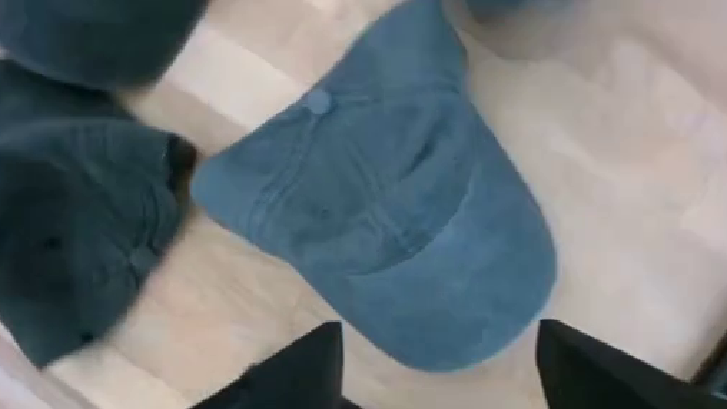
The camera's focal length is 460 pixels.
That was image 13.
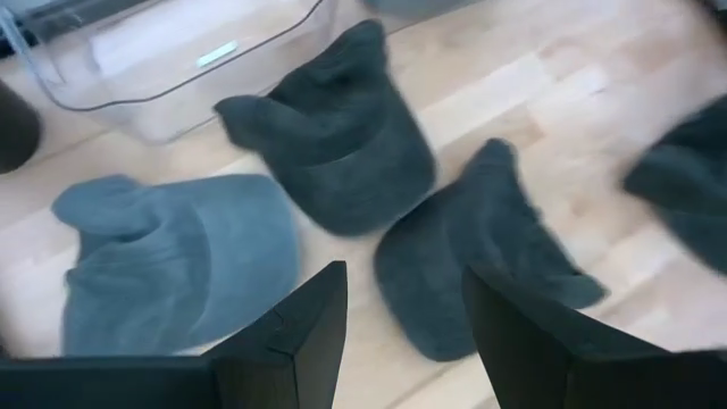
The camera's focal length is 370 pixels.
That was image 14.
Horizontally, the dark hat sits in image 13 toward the left.
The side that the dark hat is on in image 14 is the right.
